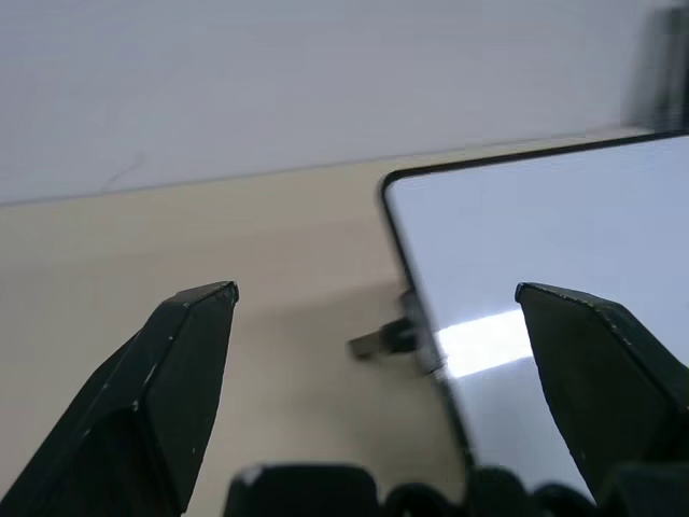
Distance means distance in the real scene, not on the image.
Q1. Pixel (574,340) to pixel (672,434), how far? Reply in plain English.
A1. Approximately 2.2cm.

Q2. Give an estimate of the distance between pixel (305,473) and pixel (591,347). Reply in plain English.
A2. Just about 5.5cm.

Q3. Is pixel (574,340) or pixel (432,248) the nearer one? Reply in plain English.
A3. Pixel (574,340).

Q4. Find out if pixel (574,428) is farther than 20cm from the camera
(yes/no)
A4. No.

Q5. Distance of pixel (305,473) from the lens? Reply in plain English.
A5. It's 5.5cm away.

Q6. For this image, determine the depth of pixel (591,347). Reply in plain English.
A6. It's about 7.5cm away.

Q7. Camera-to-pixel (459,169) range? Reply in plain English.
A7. Depth: 21.5cm.

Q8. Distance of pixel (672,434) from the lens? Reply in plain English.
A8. The camera is 6.1cm from pixel (672,434).

